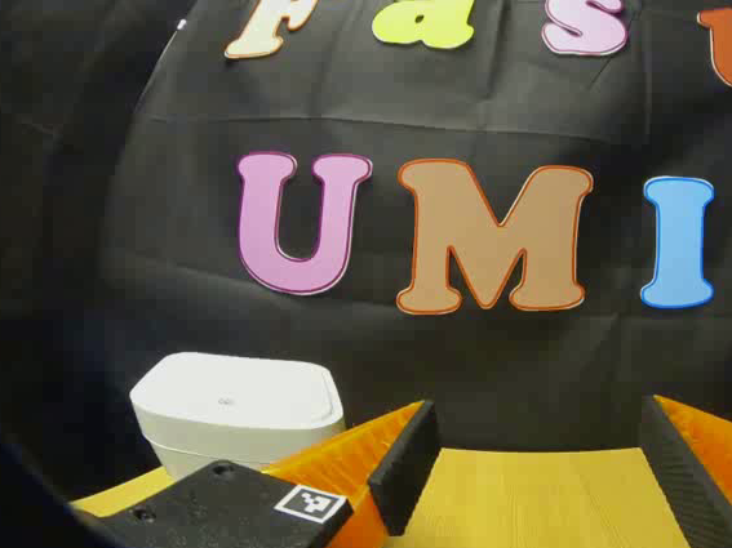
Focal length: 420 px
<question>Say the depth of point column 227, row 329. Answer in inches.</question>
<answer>32.0</answer>
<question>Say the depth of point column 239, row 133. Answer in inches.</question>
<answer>31.4</answer>
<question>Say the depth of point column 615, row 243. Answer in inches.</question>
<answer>22.8</answer>
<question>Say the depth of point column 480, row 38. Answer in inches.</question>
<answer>25.2</answer>
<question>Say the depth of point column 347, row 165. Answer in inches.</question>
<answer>27.9</answer>
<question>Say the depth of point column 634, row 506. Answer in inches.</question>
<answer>16.9</answer>
